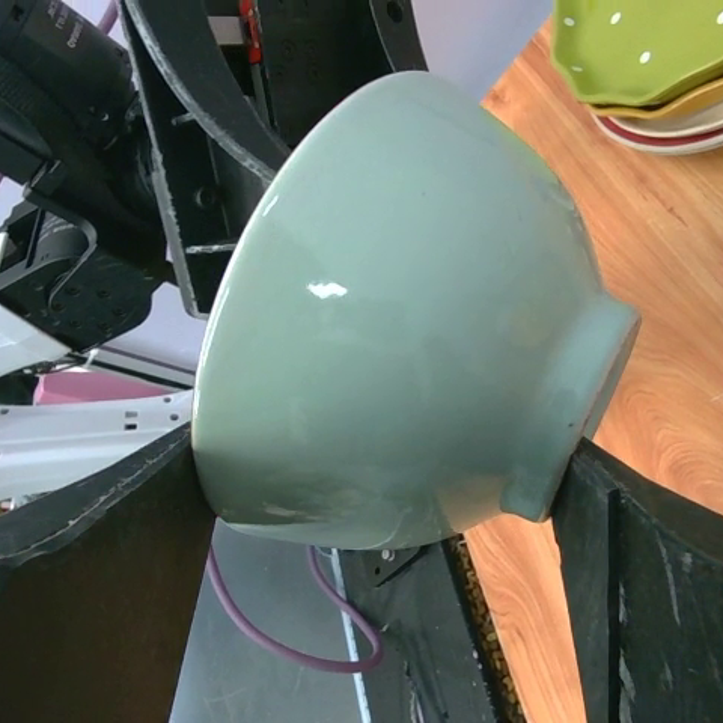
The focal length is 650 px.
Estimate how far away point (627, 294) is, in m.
0.424
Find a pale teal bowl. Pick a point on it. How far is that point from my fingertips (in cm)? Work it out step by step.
Where the fingertips would meet: at (384, 436), depth ≈ 14.9 cm
Pale teal bowl: at (419, 339), depth ≈ 11.2 cm
Ahead = object depth - fingertip depth = 11.2 - 14.9 = -3.7 cm
Right of the fingertips ≈ 0.7 cm
Down from the fingertips ≈ -2.1 cm
Total distance = √(ahead² + right² + down²) = √((-3.7)² + 0.7² + (-2.1)²) = 4.3 cm
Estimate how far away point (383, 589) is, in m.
0.516
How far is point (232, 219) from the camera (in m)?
0.200
